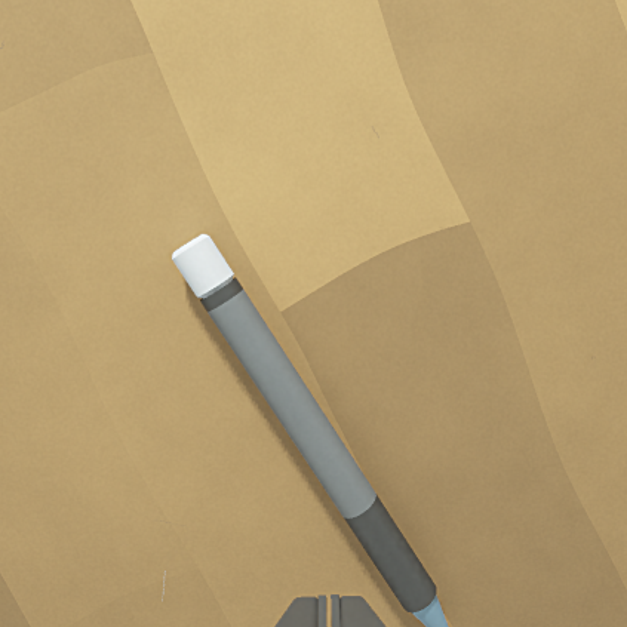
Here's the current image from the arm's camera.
Q: Which way must you shift to be aligned with the spot at pixel column 409, row 257: left or right?
A: Right
Q: fingertips to the pen, full move in tool frame pls
Answer in metres. A rough figure will do.
A: Left by 0.00 metres, up by 0.01 metres, forward by 0.04 metres
Q: Forward gap along the approach axis between gripper tips and the spot at pixel column 395, row 227? Answer in metres. A rough figure will do.
A: 0.05 metres
